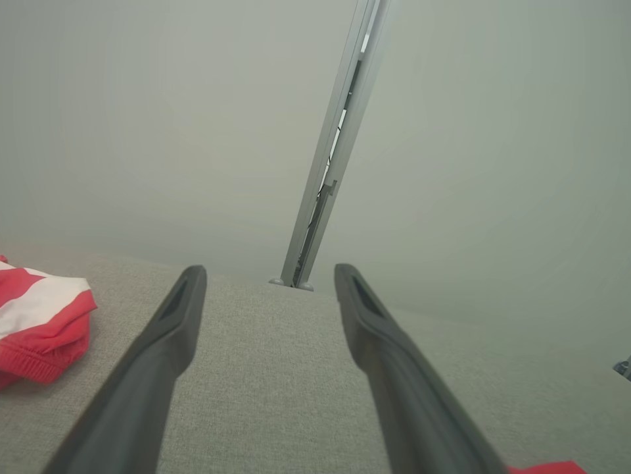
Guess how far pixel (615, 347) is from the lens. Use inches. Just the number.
39.4

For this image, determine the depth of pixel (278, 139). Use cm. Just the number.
67.5

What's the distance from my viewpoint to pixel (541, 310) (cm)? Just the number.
92.2

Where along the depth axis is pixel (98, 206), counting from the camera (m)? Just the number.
0.667

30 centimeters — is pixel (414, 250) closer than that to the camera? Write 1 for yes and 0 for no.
0

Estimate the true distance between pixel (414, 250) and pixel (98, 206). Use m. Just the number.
0.739

